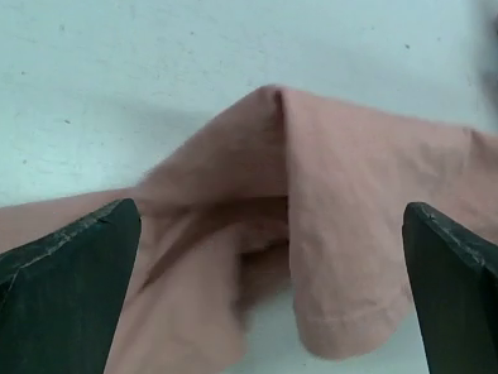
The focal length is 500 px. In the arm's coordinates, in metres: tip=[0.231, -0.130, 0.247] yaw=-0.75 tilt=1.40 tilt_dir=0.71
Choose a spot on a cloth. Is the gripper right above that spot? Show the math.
Cloth: pixel (309, 214)
Going straight down, the gripper lands at: (85, 318)
Error right in the picture ≈ 0.075 m
Error up in the picture ≈ 0.043 m
Picture right, in the arm's axes = (cos(yaw), sin(yaw)) = (cos(-0.75), sin(-0.75)) = (0.732, -0.682)
Picture up, in the arm's axes = (-sin(yaw), cos(yaw)) = (0.682, 0.732)
Move = error right × picture right + error up × picture up = 0.075 × (0.732, -0.682) + 0.043 × (0.682, 0.732) = (0.084, -0.020) m
Goal = tip + move = (0.231, -0.130) + (0.084, -0.020) = (0.315, -0.150) m
Distance to move = √(0.084² + (-0.020)²) = 0.086 m
Lined up (within 0.02 m)? 0.086 ≥ 0.02, so no
